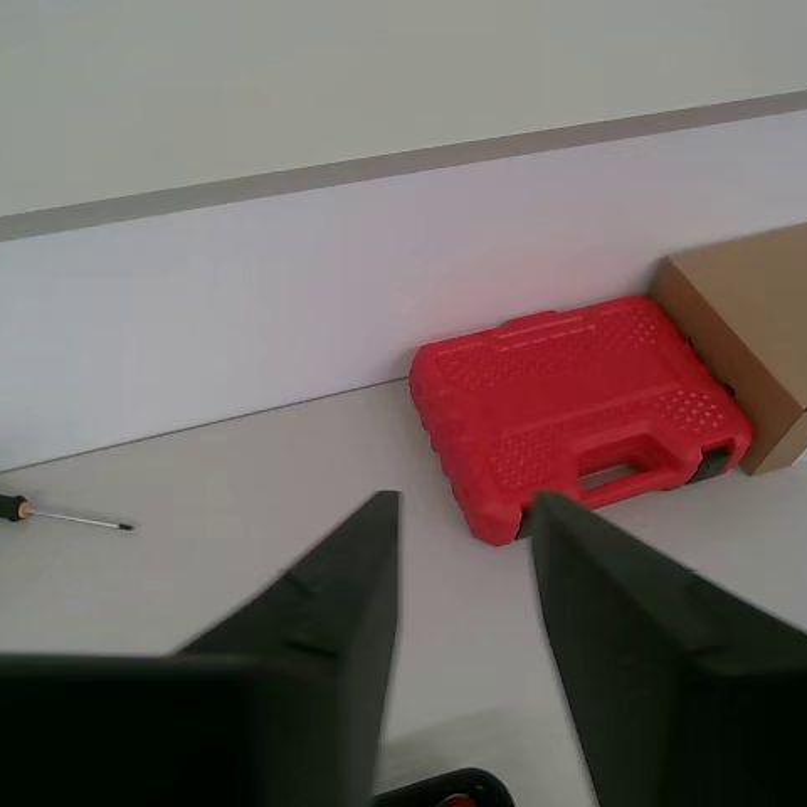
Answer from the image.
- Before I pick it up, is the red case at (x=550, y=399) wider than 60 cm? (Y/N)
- N
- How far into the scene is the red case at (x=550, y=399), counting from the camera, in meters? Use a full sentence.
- The red case at (x=550, y=399) appears at a camera distance of 0.608 m.
